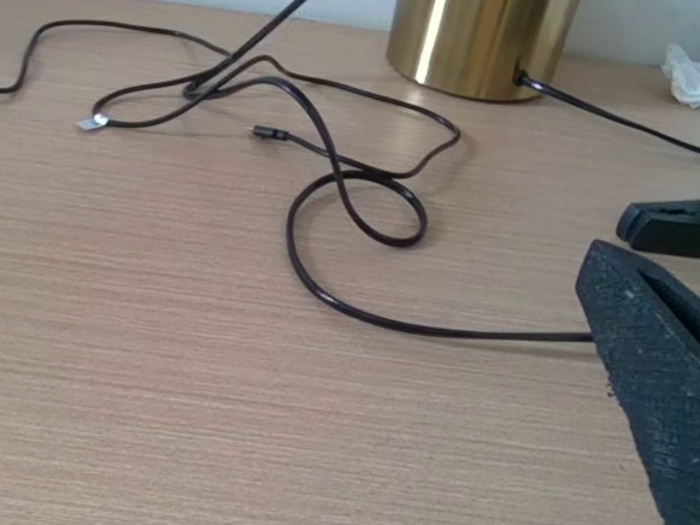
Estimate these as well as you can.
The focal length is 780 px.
Can you tell how far the surface at (178, 475) is from the camera?
A) 256 mm B) 136 mm
A
how far between the surface at (584, 514) and the surface at (381, 311)
A) 117 mm B) 54 mm C) 542 mm D) 252 mm
A
The surface at (392, 343) is how far from the camera?
A) 596 mm B) 189 mm C) 335 mm
C
What's the z-distance of the surface at (584, 514) from the camera?
A) 527 mm B) 284 mm
B
